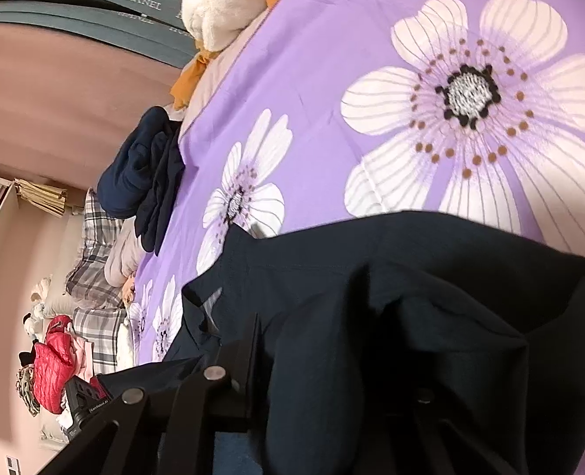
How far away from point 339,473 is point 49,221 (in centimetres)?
202.8

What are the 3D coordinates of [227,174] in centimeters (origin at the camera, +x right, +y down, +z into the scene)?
(-9.8, -9.5, 39.4)

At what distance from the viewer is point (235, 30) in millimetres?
441

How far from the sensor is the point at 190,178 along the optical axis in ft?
1.740

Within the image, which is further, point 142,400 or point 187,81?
point 187,81

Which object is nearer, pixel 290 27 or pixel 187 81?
pixel 290 27

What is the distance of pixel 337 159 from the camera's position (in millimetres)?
204

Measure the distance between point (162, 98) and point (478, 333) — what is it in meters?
1.376

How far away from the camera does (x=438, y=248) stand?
0.355 feet

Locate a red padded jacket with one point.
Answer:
(54, 371)

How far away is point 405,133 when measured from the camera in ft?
0.512

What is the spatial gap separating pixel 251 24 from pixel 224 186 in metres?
0.356

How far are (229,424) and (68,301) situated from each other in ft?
4.735

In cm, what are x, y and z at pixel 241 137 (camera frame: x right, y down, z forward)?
(-7.8, -15.7, 39.5)

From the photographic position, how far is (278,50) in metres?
0.346

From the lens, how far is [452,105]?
12.8cm

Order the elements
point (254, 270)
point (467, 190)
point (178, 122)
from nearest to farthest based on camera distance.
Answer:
1. point (467, 190)
2. point (254, 270)
3. point (178, 122)

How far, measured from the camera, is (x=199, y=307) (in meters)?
0.311

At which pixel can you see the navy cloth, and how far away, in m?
(431, 296), 0.079 m
